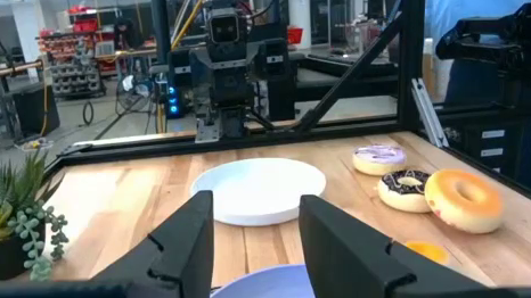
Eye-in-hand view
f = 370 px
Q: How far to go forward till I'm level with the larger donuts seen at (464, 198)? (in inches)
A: 10.3 inches forward.
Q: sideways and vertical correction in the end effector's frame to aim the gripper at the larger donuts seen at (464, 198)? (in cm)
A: Move the gripper 24.8 centimeters right and 13.5 centimeters down.
